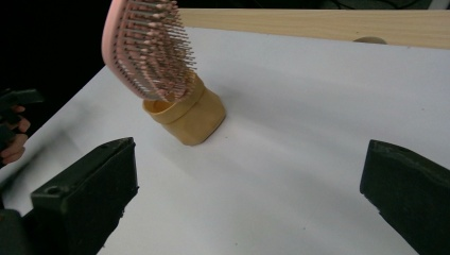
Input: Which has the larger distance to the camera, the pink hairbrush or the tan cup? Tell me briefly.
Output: The tan cup, by depth.
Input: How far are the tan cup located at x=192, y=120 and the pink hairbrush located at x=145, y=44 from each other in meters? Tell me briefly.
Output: Close to 0.143 metres.
